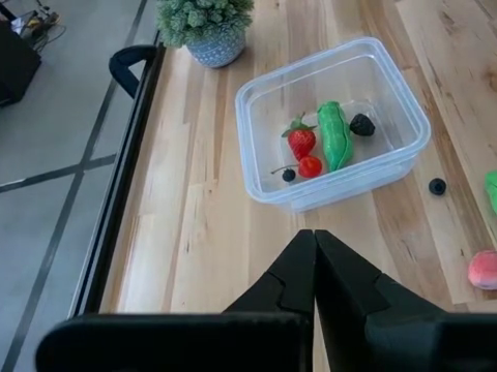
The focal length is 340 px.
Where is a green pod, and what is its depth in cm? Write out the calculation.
Pixel: (332, 124)
Endpoints: (322, 138), (349, 132)
Apparent size = sqrt((349 - 322)^2 + (138 - 132)^2) = 28 px
Real size ≈ 3.0 cm
Distance from the camera = focal length * real size / apparent size = 340 * 3.0 / 28 = 36.4 cm
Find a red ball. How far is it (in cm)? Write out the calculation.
Pixel: (489, 264)
Endpoints: (488, 251), (488, 289)
Apparent size = 289 - 251 = 38 px
Real size ≈ 2.8 cm
Distance from the camera = focal length * real size / apparent size = 340 * 2.8 / 38 = 25.1 cm
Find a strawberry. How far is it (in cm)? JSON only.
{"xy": [300, 134], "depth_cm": 37.0}
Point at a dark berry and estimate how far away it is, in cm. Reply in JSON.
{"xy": [362, 127], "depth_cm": 36.0}
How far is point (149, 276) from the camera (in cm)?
36.8
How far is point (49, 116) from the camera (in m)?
2.691
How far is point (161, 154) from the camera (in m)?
0.471
